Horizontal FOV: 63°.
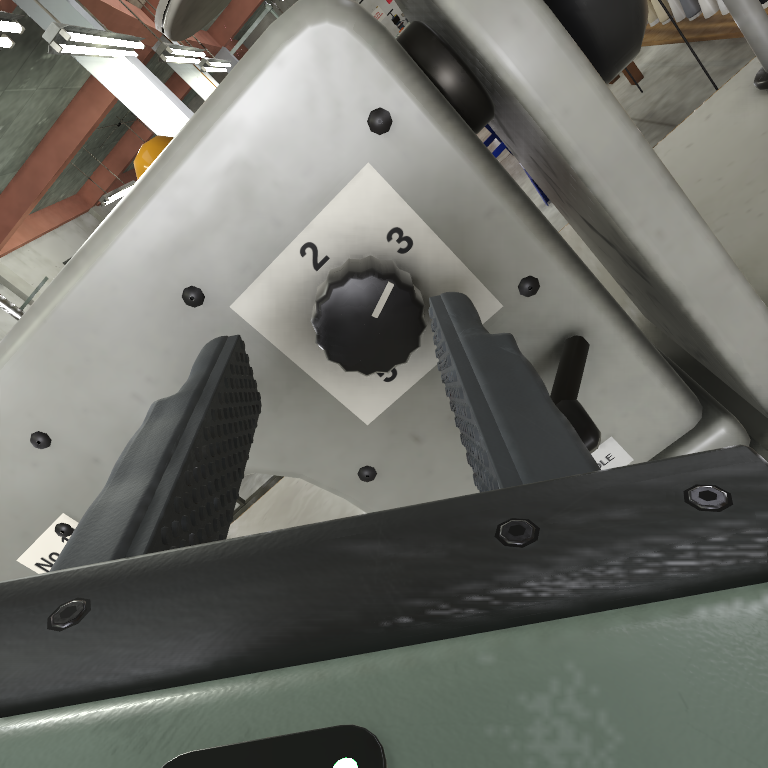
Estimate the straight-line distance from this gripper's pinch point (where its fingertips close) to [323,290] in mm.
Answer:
29

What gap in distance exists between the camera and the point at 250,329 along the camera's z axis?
223 millimetres

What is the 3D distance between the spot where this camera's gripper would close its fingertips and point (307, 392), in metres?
0.054

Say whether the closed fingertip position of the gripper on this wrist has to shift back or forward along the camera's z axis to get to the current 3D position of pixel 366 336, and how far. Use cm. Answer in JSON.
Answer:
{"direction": "forward", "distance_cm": 2.0}

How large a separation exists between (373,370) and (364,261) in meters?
0.036

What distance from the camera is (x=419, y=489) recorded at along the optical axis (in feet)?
0.844

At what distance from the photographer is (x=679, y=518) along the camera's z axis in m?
0.066

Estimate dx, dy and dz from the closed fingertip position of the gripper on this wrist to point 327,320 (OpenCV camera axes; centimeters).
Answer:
(-0.6, -1.1, 1.7)

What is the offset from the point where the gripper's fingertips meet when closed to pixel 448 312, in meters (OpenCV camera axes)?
(0.029, -0.009, -0.022)

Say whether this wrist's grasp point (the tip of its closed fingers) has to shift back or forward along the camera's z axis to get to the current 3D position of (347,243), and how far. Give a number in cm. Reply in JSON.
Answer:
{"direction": "forward", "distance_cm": 2.6}

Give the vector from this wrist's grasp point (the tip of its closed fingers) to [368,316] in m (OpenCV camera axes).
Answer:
(0.007, -0.012, 0.017)

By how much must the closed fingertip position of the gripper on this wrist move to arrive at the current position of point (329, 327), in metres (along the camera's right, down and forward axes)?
(-0.005, -0.009, 0.018)

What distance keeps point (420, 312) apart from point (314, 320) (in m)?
0.034

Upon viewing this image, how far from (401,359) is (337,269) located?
1.44 inches

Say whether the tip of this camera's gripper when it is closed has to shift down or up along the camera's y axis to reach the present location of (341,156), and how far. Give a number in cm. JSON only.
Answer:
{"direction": "up", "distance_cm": 6.3}

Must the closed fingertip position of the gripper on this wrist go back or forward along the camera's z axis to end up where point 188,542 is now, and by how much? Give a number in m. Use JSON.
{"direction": "back", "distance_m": 0.072}

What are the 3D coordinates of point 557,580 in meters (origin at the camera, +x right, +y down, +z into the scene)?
(0.017, 0.019, 0.061)

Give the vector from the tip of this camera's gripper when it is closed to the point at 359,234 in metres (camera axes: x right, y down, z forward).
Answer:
(0.004, -0.041, 0.025)

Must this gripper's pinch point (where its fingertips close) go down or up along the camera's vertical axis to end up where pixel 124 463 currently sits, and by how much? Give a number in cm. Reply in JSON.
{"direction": "down", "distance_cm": 2.5}

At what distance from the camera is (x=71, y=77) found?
6591mm
